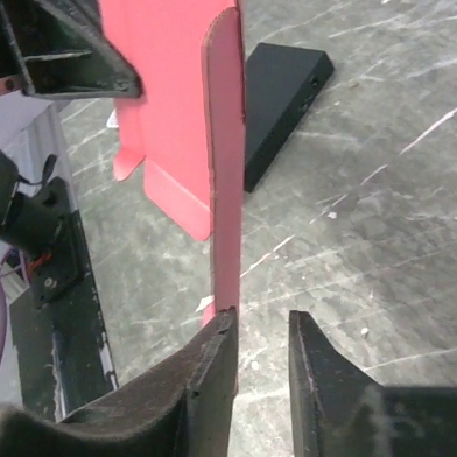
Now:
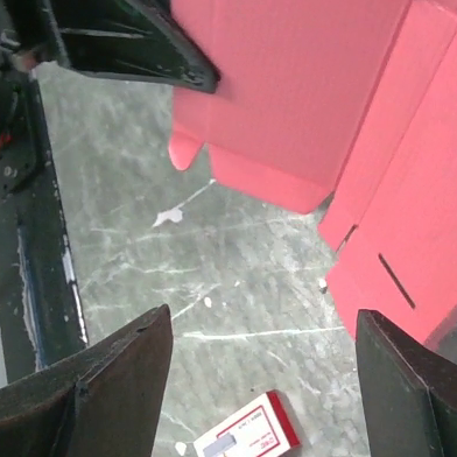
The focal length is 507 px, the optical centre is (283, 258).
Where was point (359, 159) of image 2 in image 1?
moved
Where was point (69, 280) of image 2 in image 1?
[107, 371]
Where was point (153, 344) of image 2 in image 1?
on the gripper
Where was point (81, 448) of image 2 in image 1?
on the gripper
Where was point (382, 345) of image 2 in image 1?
on the gripper
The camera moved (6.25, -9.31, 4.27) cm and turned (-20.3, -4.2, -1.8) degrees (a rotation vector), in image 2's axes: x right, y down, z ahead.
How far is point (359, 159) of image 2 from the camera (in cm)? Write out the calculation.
In image 1: it moved, so can't triangulate
Depth ≈ 25.3 cm
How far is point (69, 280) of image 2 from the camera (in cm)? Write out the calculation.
In image 1: (107, 371)
Lens distortion: small
With the camera's turn undone = (107, 371) rotated by (20.3, 4.2, 1.8) degrees = (149, 184)
Shift in y = 184 − 280 = -96 px
Pixels from centre = 184 − 258 = -74 px
Depth = (focal length × move down − pixels from centre × move ahead) ÷ shift = (507 × (-9.31) − (-74) × 4.27) ÷ (-96) = (-4720.17 − (-315.98)) ÷ (-96) = -4404.19 ÷ (-96) = 45.9 cm
